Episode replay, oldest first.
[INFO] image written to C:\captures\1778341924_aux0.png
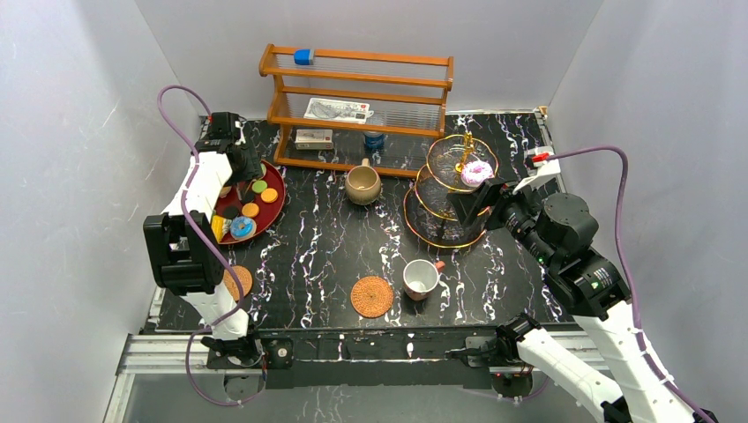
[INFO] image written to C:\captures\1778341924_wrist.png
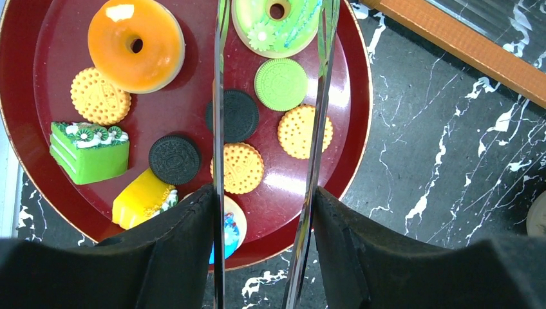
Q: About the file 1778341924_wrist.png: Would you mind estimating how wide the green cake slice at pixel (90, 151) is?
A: 2.7 in
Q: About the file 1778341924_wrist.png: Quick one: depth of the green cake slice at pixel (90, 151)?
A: 8.4 in
